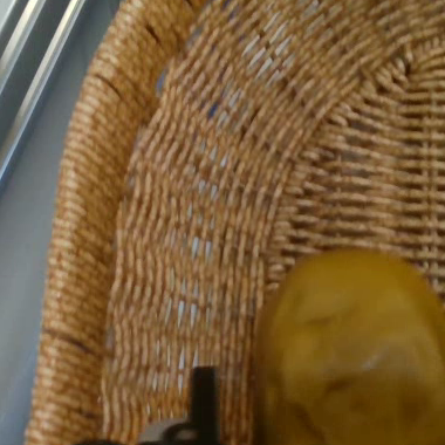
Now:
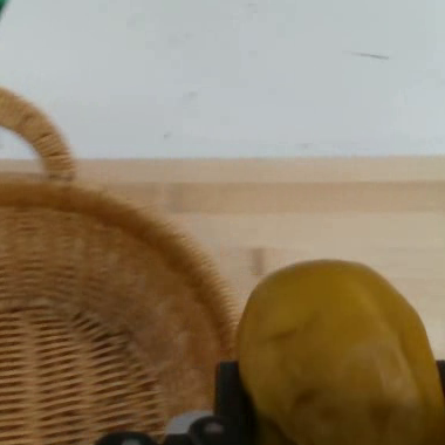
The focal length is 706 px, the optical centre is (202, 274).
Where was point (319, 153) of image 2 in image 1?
out of view
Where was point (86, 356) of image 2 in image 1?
out of view
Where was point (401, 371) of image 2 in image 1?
moved
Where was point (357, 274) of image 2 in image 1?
moved
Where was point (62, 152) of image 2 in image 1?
out of view
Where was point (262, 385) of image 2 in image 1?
moved
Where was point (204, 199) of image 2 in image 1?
out of view
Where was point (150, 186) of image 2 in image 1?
out of view
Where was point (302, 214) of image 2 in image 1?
out of view
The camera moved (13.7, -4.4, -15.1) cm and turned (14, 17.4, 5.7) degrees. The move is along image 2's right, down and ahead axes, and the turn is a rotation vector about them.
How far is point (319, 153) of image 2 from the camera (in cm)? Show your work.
Match in image 1: out of view, so can't triangulate
Estimated depth ~ 46.8 cm
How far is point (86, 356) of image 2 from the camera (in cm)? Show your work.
Match in image 1: out of view, so can't triangulate
Estimated depth ~ 40.1 cm
